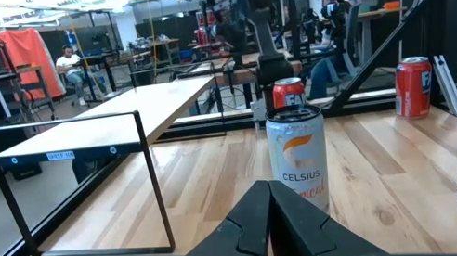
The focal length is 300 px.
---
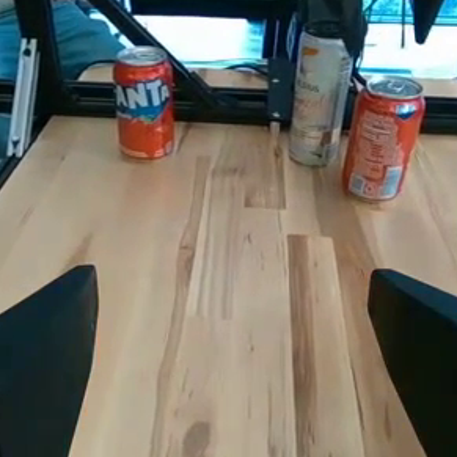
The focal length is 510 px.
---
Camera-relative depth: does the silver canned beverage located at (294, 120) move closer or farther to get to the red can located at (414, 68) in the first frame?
farther
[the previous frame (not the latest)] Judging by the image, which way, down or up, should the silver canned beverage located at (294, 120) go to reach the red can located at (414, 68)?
up
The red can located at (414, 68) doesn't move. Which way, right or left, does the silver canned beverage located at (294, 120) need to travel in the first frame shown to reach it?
right
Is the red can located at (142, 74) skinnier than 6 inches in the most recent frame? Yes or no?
Yes
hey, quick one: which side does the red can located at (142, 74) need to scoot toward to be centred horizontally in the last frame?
right
